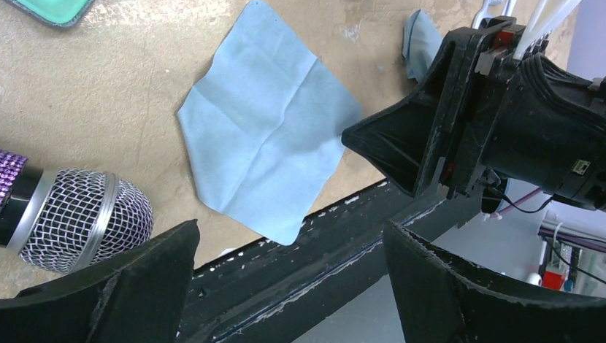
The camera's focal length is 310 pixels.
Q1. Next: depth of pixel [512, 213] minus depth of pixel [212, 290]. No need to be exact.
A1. 33 cm.

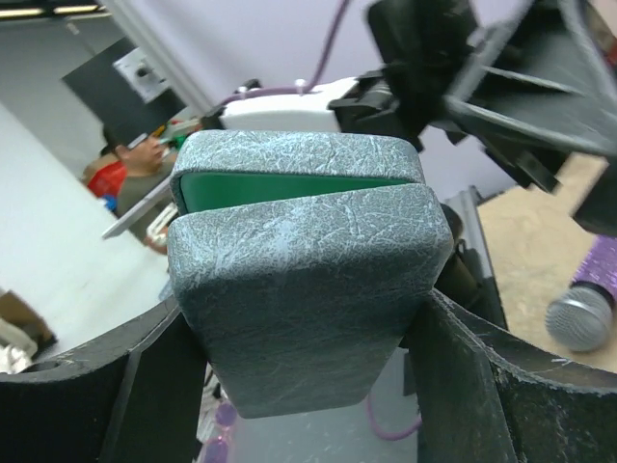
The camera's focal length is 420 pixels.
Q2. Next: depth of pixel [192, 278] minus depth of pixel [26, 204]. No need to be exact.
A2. -236 cm.

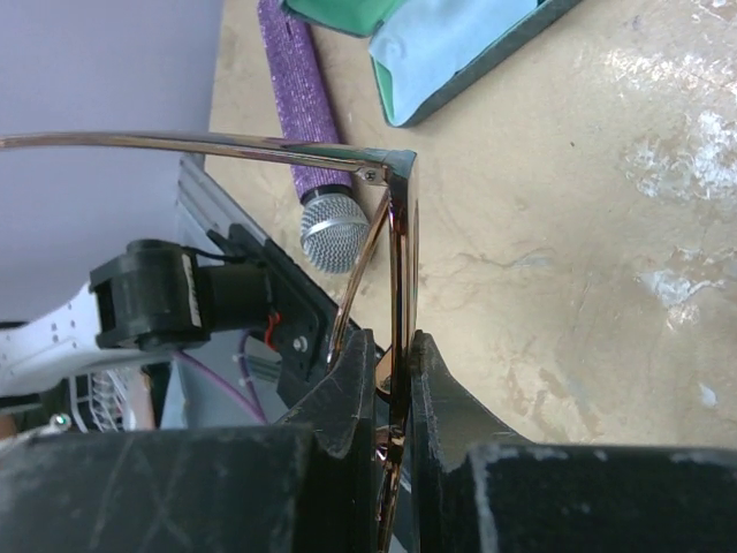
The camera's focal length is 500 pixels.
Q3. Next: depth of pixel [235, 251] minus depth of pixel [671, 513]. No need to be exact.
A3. 51 cm.

